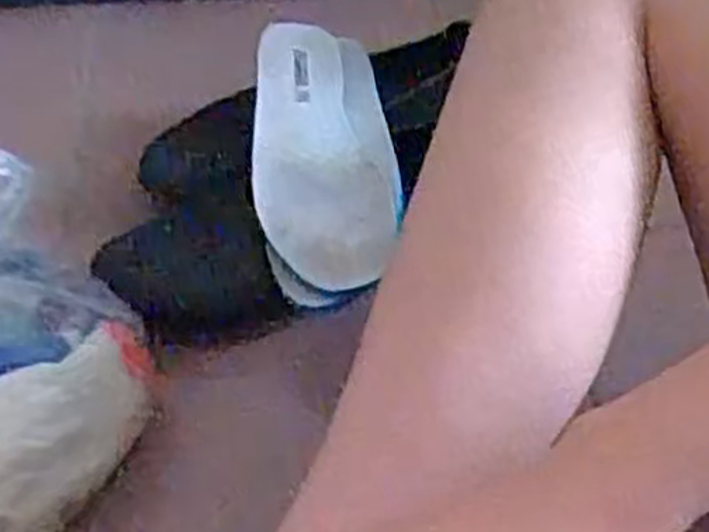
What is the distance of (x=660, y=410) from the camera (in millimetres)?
289

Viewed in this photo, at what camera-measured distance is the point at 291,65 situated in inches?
27.32

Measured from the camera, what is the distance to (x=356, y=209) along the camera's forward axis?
0.603 meters

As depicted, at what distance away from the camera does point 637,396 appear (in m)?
0.296

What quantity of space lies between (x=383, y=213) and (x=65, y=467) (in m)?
0.218

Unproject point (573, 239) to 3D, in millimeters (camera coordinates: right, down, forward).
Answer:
(97, -12, 433)

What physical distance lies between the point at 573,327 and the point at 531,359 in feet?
0.077

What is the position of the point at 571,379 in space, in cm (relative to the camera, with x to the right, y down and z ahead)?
(9.2, 4.7, 41.6)

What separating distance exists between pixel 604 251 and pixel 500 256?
46 mm

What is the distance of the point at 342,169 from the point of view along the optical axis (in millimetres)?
622

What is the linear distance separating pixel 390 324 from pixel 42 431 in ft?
0.573

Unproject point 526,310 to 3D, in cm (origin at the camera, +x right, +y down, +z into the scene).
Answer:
(7.4, 1.8, 42.4)

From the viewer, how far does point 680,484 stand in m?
0.277

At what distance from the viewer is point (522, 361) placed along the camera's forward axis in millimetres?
419

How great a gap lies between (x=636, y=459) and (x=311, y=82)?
44.6cm

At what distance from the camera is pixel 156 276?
0.604m

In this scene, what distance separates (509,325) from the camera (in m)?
0.423
